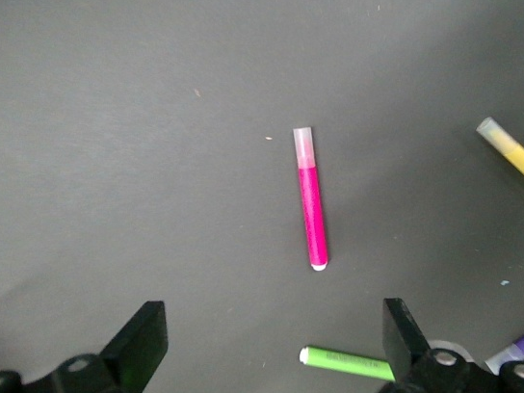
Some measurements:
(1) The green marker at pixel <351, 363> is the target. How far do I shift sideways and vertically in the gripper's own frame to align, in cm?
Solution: right: 6.1; down: 13.4
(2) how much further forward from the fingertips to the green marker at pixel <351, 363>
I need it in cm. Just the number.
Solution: 19.3
